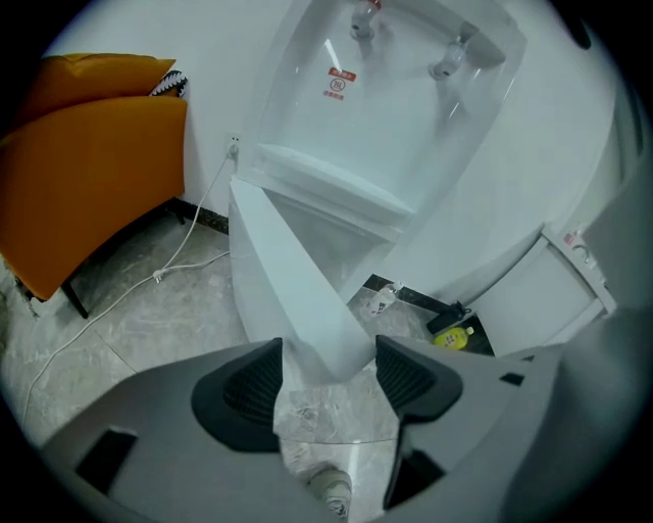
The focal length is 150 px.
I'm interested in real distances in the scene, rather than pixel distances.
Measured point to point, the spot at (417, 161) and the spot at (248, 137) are 23.8 centimeters apart.
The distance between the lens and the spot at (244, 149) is 17.2 centimeters.
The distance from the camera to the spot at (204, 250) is 52.6 centimeters.
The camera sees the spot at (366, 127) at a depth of 16.2 centimeters.
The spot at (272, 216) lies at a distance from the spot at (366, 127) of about 17.4 centimeters.
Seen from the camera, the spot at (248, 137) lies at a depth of 16.2 centimeters.
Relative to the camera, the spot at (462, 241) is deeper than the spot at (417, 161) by 32.5 centimeters.
